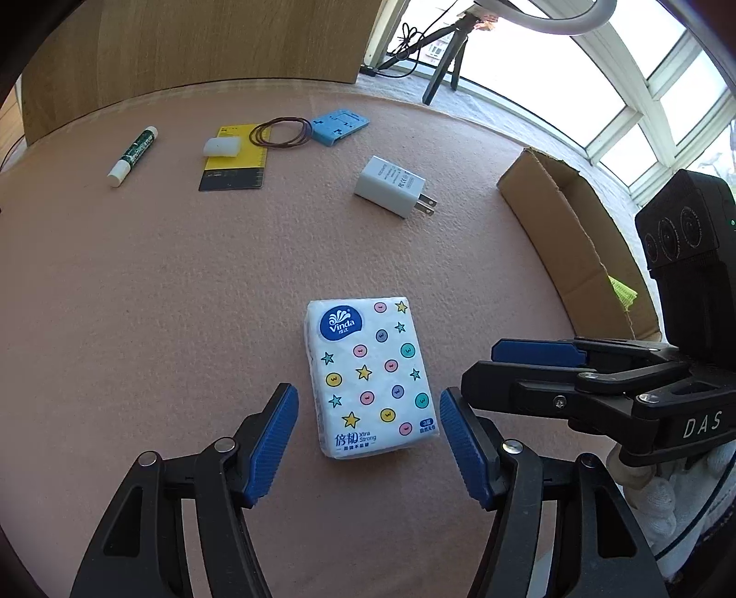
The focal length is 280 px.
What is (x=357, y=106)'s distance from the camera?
0.272 metres

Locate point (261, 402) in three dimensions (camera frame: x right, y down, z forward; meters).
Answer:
(-0.054, 0.045, 0.131)

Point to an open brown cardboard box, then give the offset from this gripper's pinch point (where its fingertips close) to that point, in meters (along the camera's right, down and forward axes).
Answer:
(565, 229), offset (0.189, -0.115, 0.086)

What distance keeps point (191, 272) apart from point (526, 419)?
0.246 m

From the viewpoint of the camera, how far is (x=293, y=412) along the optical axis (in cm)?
10.6

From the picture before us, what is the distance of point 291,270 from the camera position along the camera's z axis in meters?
0.164

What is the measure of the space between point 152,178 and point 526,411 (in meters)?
0.278

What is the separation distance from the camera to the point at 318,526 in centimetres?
11.2

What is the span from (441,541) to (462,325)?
0.144 m

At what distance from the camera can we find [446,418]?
4.15 inches

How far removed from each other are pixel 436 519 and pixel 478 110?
62.5 centimetres

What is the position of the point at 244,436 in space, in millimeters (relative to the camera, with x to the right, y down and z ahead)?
(-39, 39, 77)

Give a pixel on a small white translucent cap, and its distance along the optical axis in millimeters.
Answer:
(222, 147), 173 millimeters

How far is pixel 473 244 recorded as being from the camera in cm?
22.6

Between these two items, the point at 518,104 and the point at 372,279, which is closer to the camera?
the point at 372,279

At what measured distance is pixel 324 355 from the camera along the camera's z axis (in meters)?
0.125

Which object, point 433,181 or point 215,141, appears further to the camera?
point 433,181

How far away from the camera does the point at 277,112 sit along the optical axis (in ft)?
0.748

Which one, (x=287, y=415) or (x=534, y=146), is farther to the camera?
(x=534, y=146)
